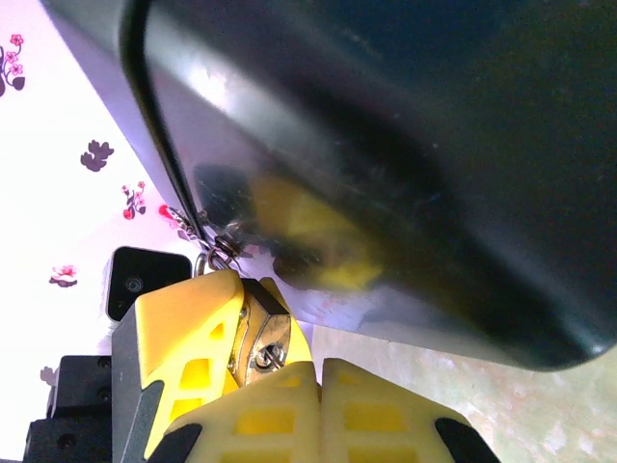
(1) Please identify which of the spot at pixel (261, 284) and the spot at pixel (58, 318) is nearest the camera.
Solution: spot at pixel (261, 284)
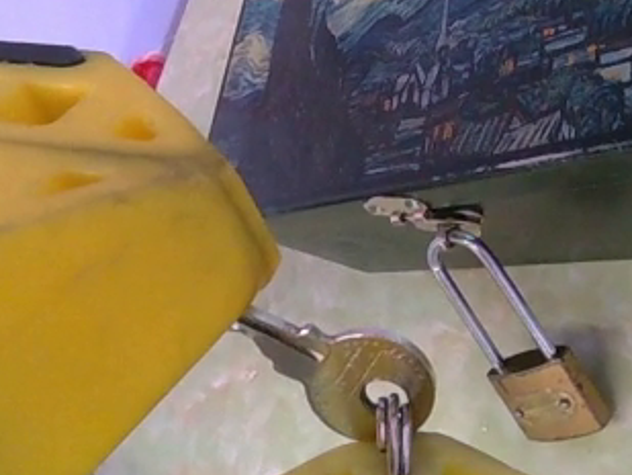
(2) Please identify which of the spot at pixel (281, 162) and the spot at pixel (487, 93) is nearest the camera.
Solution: spot at pixel (487, 93)
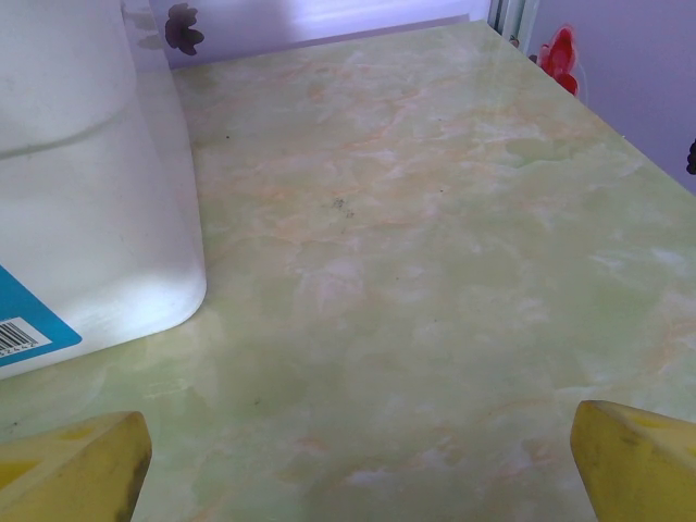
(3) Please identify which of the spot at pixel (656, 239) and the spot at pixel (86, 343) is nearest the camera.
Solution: spot at pixel (86, 343)
